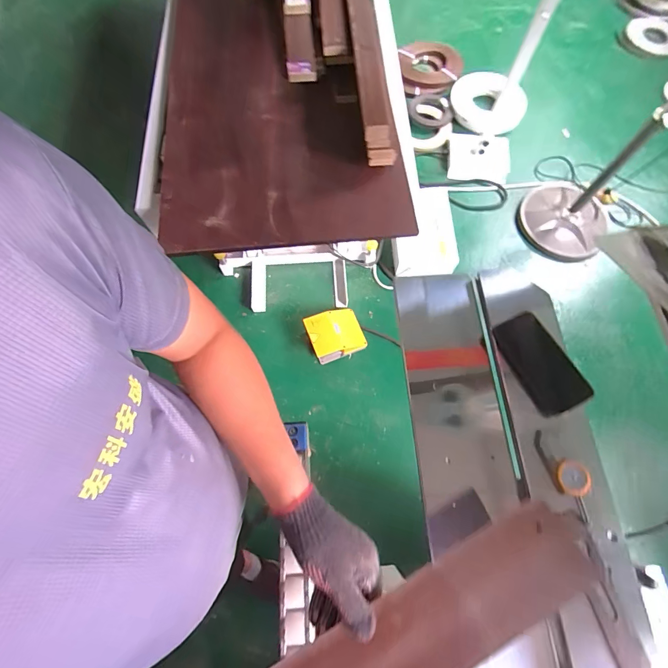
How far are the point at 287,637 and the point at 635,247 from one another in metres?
0.663

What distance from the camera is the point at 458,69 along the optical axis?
6.882 feet

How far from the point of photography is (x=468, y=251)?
1.900m

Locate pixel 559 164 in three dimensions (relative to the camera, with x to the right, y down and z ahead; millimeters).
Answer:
(1213, -915, 1959)

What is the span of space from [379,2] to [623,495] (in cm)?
189.6

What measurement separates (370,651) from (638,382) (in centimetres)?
168.3

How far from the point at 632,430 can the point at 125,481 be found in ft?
6.081

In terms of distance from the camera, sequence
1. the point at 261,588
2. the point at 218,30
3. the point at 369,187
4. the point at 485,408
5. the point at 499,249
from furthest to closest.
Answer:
the point at 485,408
the point at 499,249
the point at 261,588
the point at 218,30
the point at 369,187

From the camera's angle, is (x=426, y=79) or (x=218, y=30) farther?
(x=426, y=79)

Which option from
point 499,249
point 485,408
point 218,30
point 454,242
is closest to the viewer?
point 218,30

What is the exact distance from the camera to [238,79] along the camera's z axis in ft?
3.382

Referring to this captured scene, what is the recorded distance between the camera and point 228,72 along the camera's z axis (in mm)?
1080

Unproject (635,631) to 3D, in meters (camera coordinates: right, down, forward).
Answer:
(0.362, 0.357, 0.437)

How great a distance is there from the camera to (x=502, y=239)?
70.30 inches

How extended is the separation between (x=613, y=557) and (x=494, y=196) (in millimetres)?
1684

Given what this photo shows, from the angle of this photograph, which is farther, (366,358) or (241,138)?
(366,358)

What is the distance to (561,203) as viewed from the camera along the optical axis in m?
1.730

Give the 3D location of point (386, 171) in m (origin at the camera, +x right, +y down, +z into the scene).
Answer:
(0.125, -0.389, 0.871)

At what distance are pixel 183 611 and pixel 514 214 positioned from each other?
1987 millimetres

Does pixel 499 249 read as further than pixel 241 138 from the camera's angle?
Yes

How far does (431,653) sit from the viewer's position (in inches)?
13.82

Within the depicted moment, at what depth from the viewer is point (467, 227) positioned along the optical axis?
182.7cm

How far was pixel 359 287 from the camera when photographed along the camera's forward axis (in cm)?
162.7
